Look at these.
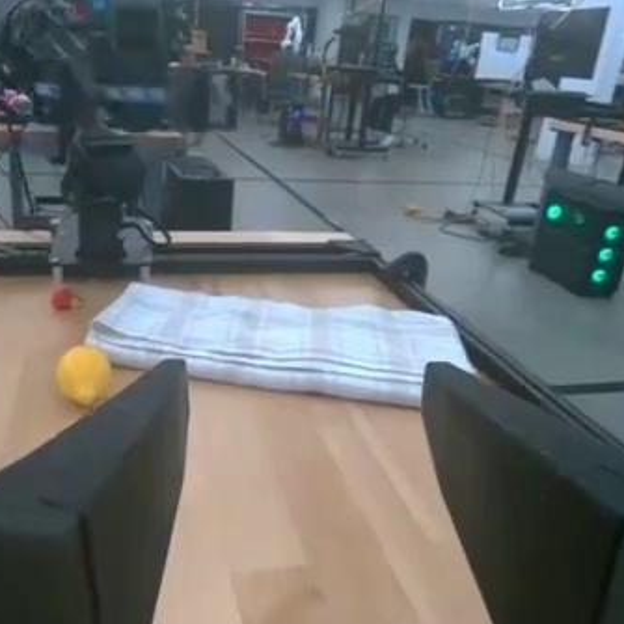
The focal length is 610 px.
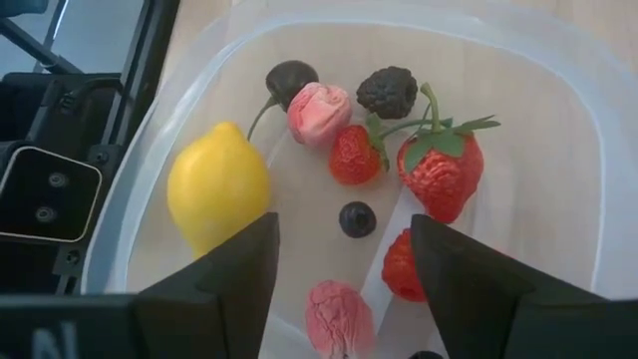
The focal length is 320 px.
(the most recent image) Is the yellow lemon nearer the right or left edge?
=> left
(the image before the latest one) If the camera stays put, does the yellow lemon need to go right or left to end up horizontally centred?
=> right
